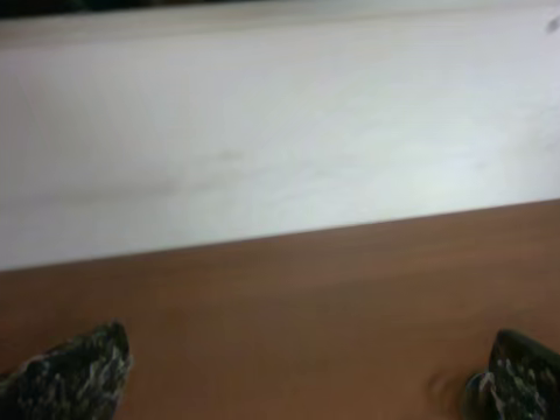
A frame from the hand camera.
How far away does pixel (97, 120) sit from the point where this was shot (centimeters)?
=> 59.9 centimeters
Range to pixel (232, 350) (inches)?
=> 19.3 inches
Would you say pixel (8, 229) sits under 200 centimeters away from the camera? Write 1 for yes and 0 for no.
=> 1
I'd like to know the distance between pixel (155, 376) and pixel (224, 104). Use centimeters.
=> 38.7 centimeters
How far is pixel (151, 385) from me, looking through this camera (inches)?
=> 18.2 inches
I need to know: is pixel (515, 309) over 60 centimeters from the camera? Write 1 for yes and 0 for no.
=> 0
